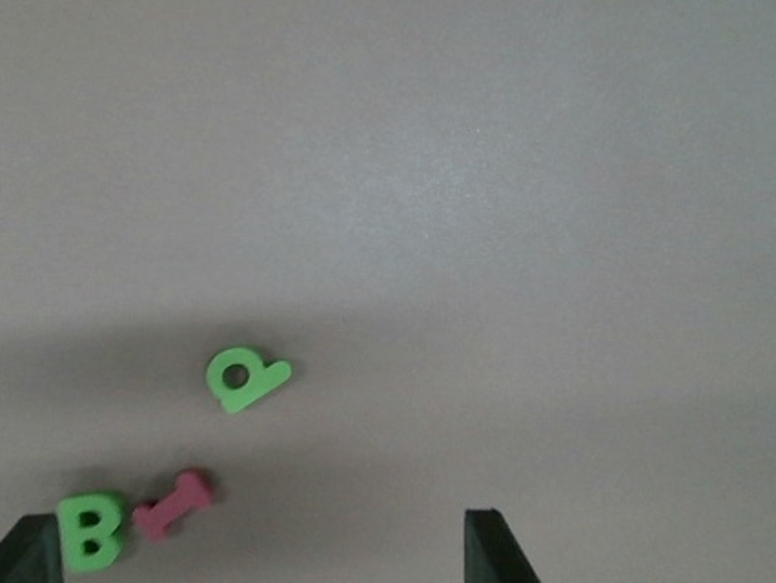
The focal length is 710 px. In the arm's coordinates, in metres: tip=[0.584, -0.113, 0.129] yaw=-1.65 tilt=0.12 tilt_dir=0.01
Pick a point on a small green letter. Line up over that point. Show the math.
Small green letter: pixel (239, 379)
Spot straight below the gripper: (285, 411)
Error right in the image ≈ -0.019 m
Error up in the image ≈ 0.014 m
Image right, in the arm's axes = (cos(yaw), sin(yaw)) = (cos(-1.65), sin(-1.65)) = (-0.079, -0.997)
Image up, in the arm's axes = (-sin(yaw), cos(yaw)) = (0.997, -0.079)
Move = error right × image right + error up × image up = -0.019 × (-0.079, -0.997) + 0.014 × (0.997, -0.079) = (0.015, 0.018) m
Goal = tip + move = (0.584, -0.113) + (0.015, 0.018) = (0.599, -0.095) m
Distance to move = √(0.015² + 0.018²) = 0.023 m
Lined up to begin with (within 0.02 m)? 0.023 ≥ 0.02, so no
